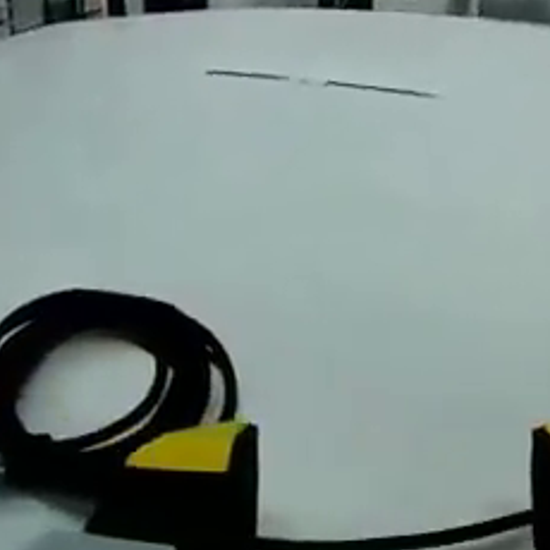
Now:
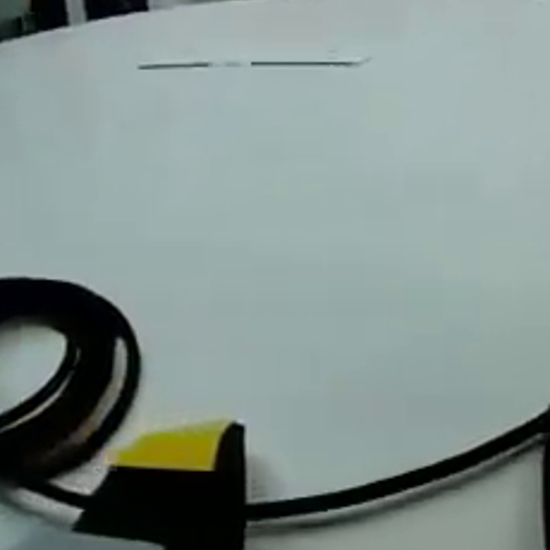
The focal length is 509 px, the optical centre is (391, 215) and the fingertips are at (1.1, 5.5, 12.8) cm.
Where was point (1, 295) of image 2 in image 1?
[85, 305]
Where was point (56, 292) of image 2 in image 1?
[144, 310]
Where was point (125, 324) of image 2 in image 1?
[221, 350]
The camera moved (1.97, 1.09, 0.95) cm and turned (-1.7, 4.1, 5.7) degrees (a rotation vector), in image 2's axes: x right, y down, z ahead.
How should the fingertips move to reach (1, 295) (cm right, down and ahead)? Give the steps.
In image 1: (85, 305)
Lens distortion: too large to triangulate
Depth by eye ≈ 16.8 cm
Right of the camera ≈ -16.7 cm
Down from the camera ≈ 3.4 cm
From the fingertips = (right, down, depth) − fingertips = (-16.7, 3.4, 16.8) − (1.1, 5.5, 12.8) = (-17.8, -2.1, 4.0) cm
Between the fingers? no
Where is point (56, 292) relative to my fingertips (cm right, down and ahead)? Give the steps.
In image 1: (144, 310)
Lens distortion: too large to triangulate
Depth by eye ≈ 17.0 cm
Right of the camera ≈ -13.5 cm
Down from the camera ≈ 3.1 cm
From the fingertips = (right, down, depth) − fingertips = (-13.5, 3.1, 17.0) − (1.1, 5.5, 12.8) = (-14.6, -2.4, 4.2) cm
Between the fingers? no
